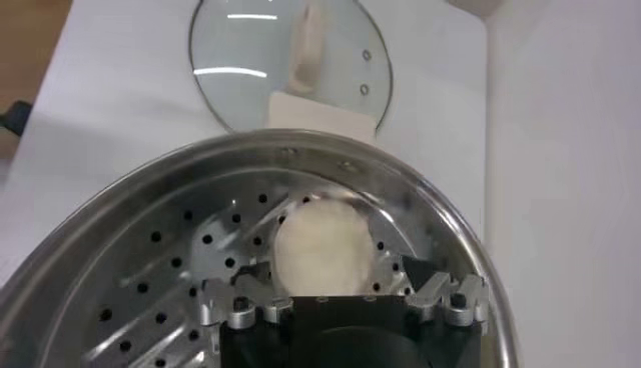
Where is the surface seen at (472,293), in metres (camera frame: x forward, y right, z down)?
(0.163, 0.074, 0.052)

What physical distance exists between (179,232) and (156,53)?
27.8 centimetres

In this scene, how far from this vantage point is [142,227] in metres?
0.210

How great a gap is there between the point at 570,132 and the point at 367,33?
1.041 feet

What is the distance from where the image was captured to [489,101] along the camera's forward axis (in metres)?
0.567

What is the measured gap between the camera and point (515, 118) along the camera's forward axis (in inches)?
20.44

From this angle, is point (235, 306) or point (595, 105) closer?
point (235, 306)

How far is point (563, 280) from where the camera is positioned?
40.8cm

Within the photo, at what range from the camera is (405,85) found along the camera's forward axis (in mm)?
510

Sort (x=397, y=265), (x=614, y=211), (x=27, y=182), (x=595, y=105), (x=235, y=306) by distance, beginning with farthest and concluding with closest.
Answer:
(x=595, y=105)
(x=614, y=211)
(x=27, y=182)
(x=397, y=265)
(x=235, y=306)

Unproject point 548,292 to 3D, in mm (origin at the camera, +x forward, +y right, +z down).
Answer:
(420, 290, 132)

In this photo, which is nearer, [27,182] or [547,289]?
[27,182]

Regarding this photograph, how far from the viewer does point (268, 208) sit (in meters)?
0.251

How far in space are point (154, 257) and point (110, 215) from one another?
0.153 feet

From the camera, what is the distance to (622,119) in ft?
1.255

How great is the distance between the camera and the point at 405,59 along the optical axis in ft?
1.707

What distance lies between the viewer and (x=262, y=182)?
24.4 centimetres

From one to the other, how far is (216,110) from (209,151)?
0.204m

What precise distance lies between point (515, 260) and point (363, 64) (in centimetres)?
36.2

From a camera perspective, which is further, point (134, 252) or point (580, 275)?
point (580, 275)

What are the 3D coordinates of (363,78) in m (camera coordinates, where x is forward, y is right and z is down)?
(0.487, 0.059, -0.165)

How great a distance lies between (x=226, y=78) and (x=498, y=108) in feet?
1.442

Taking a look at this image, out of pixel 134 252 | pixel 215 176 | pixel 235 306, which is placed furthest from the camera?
pixel 215 176
